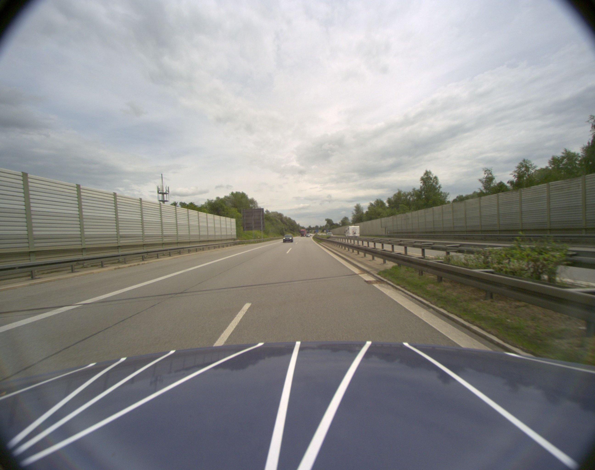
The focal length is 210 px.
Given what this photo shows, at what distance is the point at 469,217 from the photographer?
23403 millimetres

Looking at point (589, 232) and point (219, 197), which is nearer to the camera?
point (589, 232)

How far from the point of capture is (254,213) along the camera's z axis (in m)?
55.9

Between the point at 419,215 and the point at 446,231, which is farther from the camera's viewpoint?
the point at 419,215

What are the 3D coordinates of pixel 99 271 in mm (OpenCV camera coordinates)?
(-9476, 1638, 9936)

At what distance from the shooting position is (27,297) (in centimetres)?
613

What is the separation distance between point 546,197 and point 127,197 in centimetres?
2991

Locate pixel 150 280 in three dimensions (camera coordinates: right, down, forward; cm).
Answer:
(-578, 168, 818)

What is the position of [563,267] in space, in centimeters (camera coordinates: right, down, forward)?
(455, 51, 360)

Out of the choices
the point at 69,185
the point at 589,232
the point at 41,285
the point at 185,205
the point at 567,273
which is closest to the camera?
the point at 567,273

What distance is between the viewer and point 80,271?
33.3 feet

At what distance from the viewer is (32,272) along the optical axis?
7.47m

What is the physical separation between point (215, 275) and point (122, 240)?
28.3ft

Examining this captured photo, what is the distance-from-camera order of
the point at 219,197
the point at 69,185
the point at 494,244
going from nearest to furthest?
the point at 69,185
the point at 494,244
the point at 219,197

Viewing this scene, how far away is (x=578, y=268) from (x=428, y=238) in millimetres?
29281

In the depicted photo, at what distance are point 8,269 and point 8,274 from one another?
1599 mm

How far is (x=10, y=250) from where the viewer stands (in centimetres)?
791

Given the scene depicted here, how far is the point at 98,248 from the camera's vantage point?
36.7ft

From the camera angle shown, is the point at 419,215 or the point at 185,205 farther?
the point at 185,205

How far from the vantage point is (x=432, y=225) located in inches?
1194

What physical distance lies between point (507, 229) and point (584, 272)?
21.4m

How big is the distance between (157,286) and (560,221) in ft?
82.8

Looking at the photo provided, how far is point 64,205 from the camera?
9.81 metres
